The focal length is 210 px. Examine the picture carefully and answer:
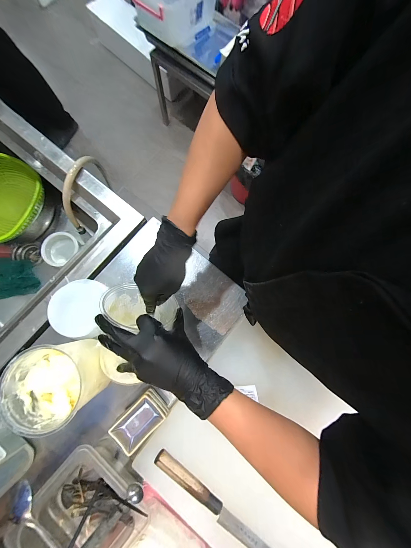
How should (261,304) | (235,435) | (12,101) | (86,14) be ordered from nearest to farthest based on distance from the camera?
(235,435)
(261,304)
(12,101)
(86,14)

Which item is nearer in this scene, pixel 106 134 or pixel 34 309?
pixel 34 309

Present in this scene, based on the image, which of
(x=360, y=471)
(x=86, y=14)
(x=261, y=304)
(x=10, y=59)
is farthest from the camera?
(x=86, y=14)

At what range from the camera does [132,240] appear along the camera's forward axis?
50.4 cm

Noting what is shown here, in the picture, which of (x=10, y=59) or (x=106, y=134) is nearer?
(x=10, y=59)

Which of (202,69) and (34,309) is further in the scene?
(202,69)

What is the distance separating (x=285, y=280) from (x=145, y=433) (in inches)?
14.87

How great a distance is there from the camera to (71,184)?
0.522 metres

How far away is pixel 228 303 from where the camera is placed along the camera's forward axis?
47.5 centimetres

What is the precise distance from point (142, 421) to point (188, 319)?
20.7 centimetres

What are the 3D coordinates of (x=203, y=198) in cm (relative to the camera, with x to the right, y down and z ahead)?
(-0.3, -9.7, 27.3)

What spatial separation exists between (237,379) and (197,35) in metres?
1.520

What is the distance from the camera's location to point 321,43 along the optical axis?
0.155 meters

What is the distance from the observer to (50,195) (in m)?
0.775

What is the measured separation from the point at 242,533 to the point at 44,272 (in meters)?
0.924

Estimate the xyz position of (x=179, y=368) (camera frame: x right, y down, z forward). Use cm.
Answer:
(-3.5, 12.6, 28.3)

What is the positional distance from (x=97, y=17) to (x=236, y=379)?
7.904ft

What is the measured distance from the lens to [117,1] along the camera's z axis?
143.8 cm

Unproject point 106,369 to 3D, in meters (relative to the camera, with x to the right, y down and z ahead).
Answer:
(-0.165, 0.159, 0.355)

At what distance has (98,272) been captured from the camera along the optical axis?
0.484 m

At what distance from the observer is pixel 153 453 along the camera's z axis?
1.360ft

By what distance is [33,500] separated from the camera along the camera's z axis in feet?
1.085

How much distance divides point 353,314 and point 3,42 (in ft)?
6.025
